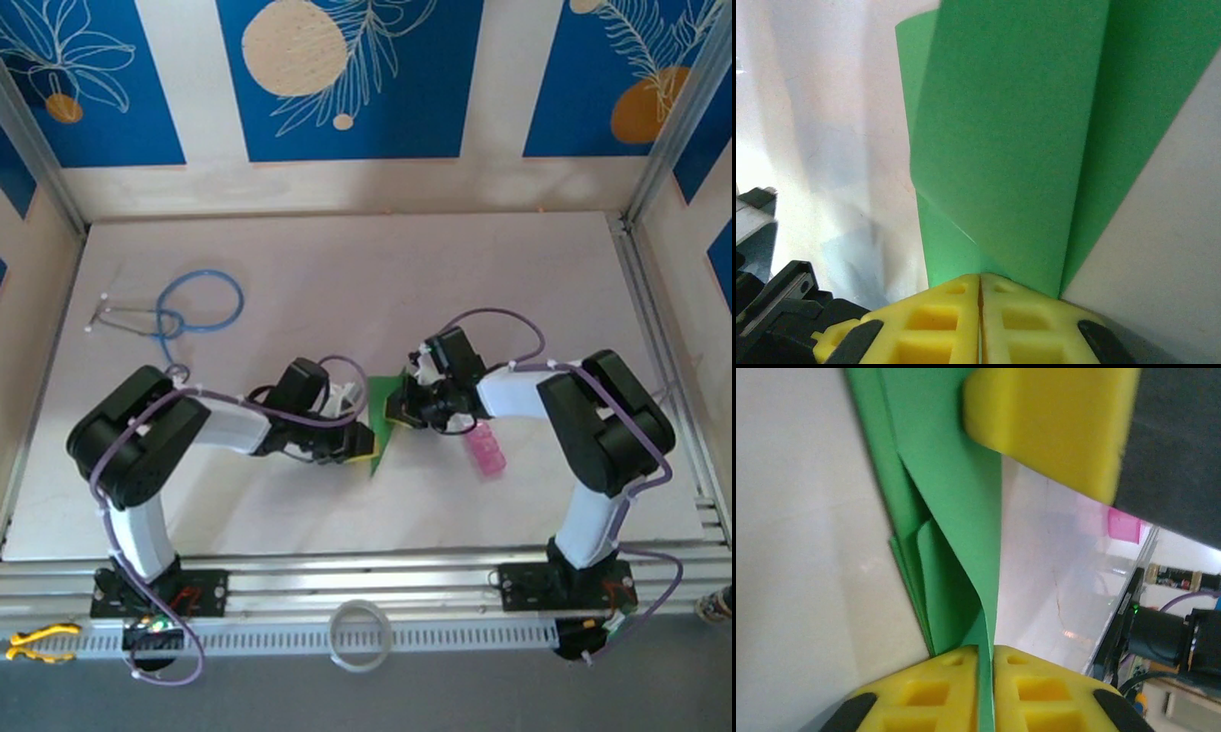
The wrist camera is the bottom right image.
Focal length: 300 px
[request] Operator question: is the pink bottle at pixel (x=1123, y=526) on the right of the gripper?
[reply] Yes
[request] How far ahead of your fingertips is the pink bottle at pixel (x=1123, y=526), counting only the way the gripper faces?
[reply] 138 millimetres
